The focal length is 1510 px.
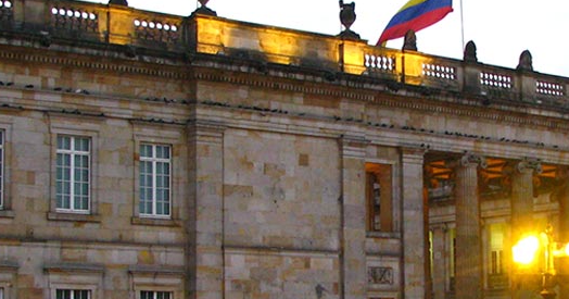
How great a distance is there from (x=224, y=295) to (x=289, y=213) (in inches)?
129

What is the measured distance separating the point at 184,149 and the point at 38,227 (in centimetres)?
493

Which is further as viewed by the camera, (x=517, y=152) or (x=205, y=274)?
(x=517, y=152)

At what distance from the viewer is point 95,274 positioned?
130ft

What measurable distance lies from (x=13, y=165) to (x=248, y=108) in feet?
23.8

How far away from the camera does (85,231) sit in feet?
131

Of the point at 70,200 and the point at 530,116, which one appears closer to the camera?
the point at 70,200

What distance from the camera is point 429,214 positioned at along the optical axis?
221 feet

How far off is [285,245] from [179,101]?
200 inches

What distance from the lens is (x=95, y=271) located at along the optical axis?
3971cm

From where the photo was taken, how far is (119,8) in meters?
41.2

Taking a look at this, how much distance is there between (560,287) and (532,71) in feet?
24.2

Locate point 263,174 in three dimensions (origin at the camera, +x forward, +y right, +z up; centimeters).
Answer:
(4284, -60, -71)

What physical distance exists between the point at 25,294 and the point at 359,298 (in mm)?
10367

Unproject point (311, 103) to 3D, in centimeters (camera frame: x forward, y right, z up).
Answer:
(4418, 78, 133)

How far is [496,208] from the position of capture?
66.2 meters

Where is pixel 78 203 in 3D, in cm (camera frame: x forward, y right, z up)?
(4006, -541, -143)

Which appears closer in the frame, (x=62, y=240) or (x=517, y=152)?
(x=62, y=240)

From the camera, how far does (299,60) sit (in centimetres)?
4448

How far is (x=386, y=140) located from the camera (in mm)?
46135

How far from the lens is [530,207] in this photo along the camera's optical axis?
48793mm
